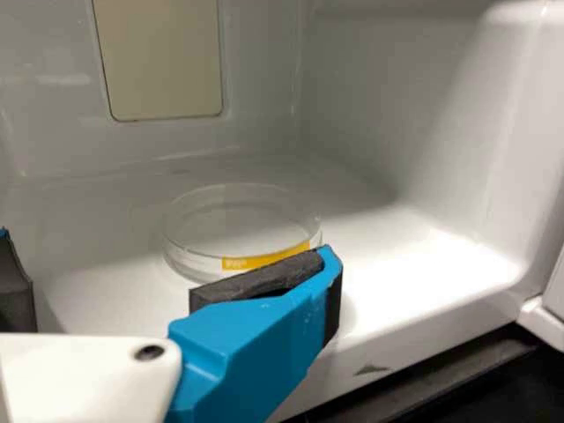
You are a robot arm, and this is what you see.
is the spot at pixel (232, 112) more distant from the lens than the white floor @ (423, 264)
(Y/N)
Y
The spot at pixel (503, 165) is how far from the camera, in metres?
0.218 metres
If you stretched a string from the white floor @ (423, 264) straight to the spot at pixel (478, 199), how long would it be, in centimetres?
5.2 centimetres
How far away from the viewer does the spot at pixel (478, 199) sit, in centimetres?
23.6 centimetres
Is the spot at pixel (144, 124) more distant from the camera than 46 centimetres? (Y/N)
N
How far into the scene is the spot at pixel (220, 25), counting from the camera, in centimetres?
35.7 centimetres
